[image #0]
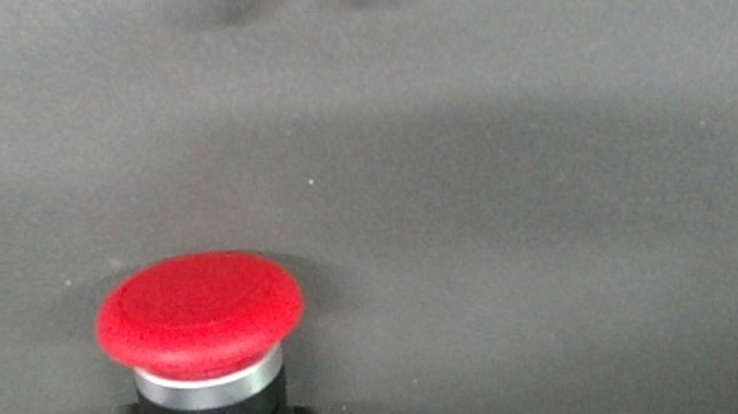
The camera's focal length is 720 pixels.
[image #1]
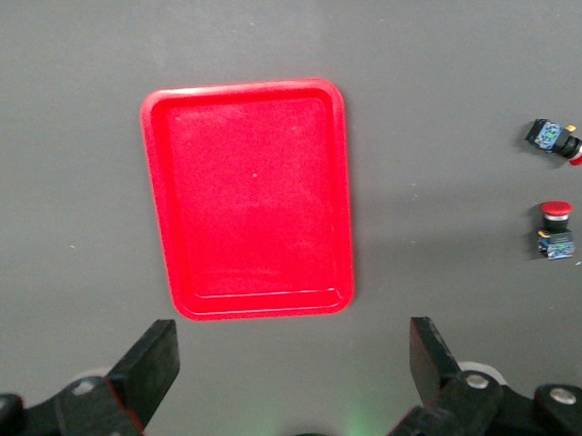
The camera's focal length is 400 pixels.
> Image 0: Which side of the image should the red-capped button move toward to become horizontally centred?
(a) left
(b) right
(b) right
